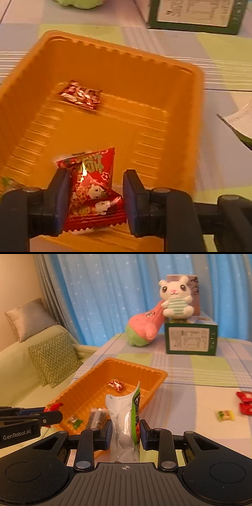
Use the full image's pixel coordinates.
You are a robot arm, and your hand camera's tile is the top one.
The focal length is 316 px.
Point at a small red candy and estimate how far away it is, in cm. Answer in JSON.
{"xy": [81, 95], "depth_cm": 40.3}
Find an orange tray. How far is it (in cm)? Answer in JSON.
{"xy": [4, 123], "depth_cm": 32.3}
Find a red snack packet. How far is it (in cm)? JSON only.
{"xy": [92, 191], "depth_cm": 14.5}
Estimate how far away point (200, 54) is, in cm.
53.5
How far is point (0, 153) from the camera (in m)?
0.318
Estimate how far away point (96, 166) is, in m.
0.155
